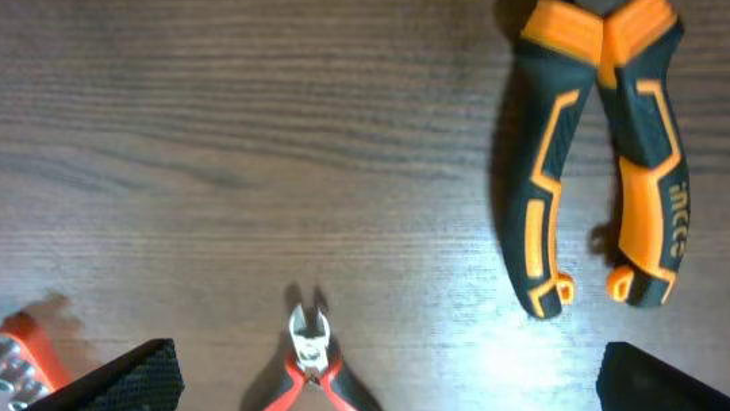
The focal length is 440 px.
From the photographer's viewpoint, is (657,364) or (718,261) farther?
(718,261)

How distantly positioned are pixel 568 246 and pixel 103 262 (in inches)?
7.15

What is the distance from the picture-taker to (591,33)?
0.111 meters

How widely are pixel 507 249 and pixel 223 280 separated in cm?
11.1

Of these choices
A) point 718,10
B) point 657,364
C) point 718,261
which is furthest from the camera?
point 718,261

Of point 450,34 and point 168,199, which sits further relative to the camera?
point 168,199

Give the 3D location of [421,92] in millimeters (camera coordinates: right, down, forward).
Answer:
(18, -36, 140)

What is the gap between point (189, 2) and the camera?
0.133 meters

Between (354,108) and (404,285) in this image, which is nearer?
(354,108)

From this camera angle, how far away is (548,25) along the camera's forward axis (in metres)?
0.114

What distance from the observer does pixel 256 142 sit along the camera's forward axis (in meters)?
0.152

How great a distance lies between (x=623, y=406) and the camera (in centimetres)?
8.3

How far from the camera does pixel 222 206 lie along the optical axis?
0.537ft

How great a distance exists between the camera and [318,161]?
153mm

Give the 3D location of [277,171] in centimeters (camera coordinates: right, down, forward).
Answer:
(-3.0, -1.2, 15.6)

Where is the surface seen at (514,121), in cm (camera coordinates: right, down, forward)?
(4.9, -2.8, 14.2)

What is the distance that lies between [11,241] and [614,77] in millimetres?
221

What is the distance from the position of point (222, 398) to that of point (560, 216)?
0.172 m

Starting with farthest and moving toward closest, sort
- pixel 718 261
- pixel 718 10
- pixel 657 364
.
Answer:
pixel 718 261 → pixel 718 10 → pixel 657 364

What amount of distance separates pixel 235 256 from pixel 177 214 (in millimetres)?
26

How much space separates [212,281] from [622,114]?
6.20 inches

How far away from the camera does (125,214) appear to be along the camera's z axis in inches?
6.62

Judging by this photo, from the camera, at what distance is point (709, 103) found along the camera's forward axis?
134mm
